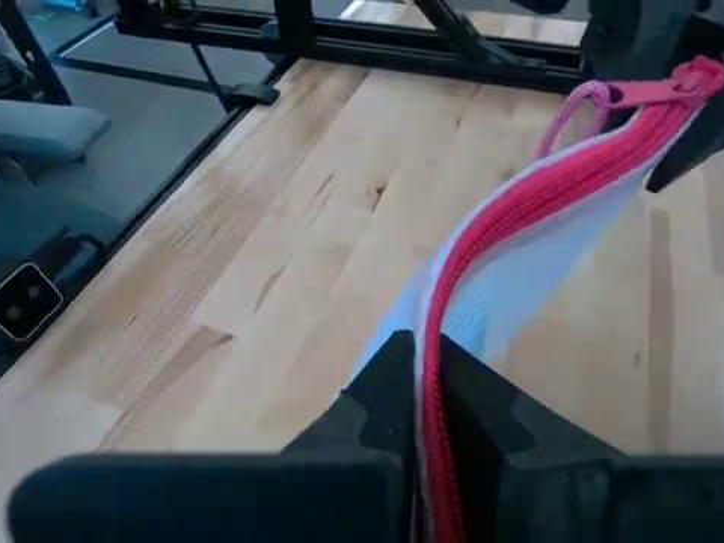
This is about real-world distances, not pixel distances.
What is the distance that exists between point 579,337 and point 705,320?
8.7 centimetres

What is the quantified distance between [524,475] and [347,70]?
589 millimetres

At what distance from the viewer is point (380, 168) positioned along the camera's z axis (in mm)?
456

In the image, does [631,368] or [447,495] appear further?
[631,368]

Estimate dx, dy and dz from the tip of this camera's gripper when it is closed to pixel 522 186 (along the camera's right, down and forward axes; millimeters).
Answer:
(24, -38, 4)

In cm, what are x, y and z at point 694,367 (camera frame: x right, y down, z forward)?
(21.1, 6.1, 30.5)

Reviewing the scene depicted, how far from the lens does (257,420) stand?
0.30 meters

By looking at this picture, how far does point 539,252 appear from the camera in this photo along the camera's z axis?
12.2 centimetres

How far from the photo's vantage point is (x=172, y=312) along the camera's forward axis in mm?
366

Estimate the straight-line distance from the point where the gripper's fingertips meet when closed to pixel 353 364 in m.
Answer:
0.22

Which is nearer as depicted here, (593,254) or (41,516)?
(41,516)

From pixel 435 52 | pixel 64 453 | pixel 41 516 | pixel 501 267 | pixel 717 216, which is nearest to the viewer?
pixel 41 516

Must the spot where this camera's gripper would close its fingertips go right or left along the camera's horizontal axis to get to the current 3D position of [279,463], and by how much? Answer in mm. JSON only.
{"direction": "left", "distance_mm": 19}

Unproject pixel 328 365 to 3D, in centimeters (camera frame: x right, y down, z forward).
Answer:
(-2.2, 6.2, 32.7)

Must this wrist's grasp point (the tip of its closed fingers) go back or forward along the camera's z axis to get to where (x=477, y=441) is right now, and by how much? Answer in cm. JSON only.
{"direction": "back", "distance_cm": 4.2}

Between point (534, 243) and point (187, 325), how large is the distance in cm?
29.4

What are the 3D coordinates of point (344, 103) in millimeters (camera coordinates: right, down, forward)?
(-18, -183, 534)

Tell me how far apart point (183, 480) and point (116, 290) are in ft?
1.28

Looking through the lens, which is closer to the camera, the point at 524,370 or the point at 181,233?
the point at 524,370

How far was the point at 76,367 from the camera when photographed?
0.34m

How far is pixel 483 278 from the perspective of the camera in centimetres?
11.5

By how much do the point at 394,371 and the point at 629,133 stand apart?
94 mm

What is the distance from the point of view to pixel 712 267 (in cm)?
35.4

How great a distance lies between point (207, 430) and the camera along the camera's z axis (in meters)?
0.30

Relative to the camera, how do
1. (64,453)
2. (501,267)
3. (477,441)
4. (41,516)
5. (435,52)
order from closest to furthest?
(41,516)
(477,441)
(501,267)
(64,453)
(435,52)

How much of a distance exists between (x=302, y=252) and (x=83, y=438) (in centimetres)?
19.3

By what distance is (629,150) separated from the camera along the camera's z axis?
0.408 ft
